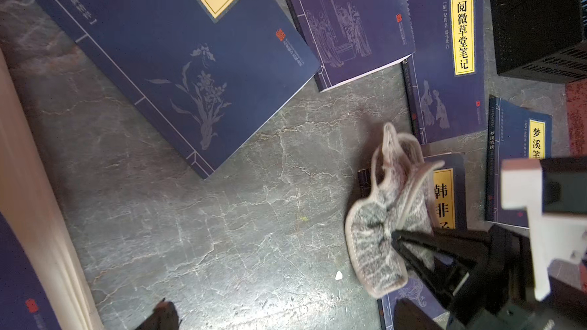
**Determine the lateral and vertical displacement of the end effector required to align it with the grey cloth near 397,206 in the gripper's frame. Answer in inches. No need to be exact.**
Right 4 in and down 1 in.

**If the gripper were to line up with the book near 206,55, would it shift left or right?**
Left.

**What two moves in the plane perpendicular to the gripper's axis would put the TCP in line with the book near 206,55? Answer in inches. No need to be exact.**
Left 2 in and up 4 in.

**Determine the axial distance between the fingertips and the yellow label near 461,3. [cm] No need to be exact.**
30 cm.

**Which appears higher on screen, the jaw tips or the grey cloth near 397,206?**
The grey cloth near 397,206.

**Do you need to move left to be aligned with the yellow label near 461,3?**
No.

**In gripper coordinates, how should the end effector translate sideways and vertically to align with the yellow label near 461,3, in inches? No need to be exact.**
Right 9 in and up 6 in.

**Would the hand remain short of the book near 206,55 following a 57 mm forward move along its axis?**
Yes.

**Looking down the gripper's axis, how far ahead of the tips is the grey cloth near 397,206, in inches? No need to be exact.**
5 in.

